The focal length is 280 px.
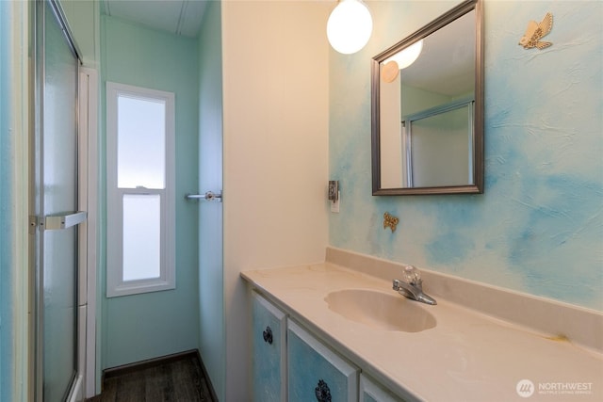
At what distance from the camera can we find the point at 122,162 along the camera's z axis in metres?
2.00

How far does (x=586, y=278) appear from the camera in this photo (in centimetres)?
72

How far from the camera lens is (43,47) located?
38.4 inches

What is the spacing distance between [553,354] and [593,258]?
26 cm

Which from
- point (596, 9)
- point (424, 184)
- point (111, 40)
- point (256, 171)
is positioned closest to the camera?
point (596, 9)

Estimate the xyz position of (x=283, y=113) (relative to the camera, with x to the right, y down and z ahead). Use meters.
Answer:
(-0.10, -0.49, 1.59)

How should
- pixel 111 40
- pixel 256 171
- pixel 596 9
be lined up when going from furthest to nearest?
pixel 111 40 > pixel 256 171 > pixel 596 9

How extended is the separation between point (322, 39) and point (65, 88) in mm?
1375

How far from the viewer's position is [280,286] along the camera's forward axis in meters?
1.23

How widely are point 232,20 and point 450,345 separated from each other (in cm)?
169

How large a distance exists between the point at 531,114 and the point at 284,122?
111 centimetres

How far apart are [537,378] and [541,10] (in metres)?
0.97

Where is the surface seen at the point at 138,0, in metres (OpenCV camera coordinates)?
(-1.04, -1.28, 1.80)

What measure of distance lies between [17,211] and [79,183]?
1007 millimetres

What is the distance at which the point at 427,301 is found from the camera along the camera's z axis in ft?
3.43

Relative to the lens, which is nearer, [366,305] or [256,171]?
[366,305]

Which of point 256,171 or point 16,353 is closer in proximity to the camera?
point 16,353

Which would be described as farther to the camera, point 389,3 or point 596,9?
point 389,3

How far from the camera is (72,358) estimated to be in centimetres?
146

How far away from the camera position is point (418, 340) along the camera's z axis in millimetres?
750

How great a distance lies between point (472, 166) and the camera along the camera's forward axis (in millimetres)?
980

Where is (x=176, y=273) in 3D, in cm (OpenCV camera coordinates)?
(-95, 55, 214)

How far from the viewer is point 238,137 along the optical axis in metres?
1.48
